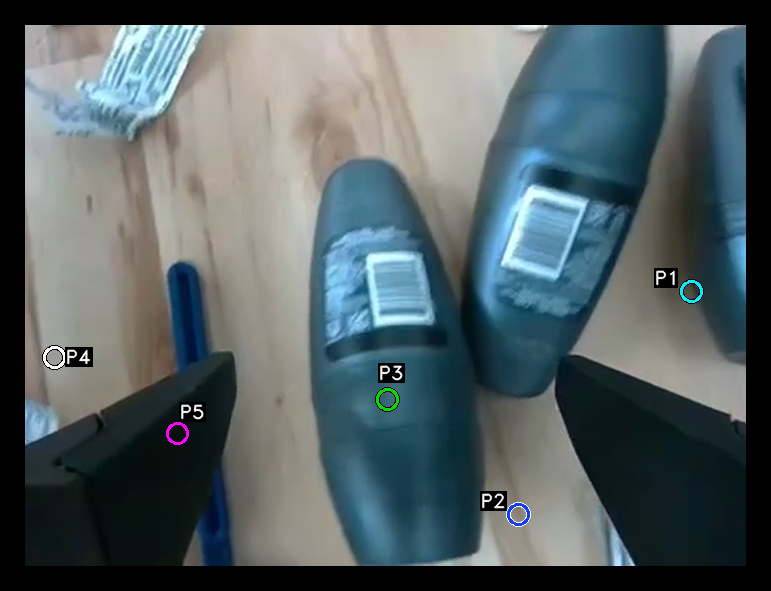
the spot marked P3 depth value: 122 millimetres
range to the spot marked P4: 155 millimetres
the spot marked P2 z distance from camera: 152 millimetres
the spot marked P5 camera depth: 77 millimetres
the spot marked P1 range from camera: 170 millimetres
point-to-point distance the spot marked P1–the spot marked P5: 167 millimetres
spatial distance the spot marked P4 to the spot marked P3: 116 millimetres
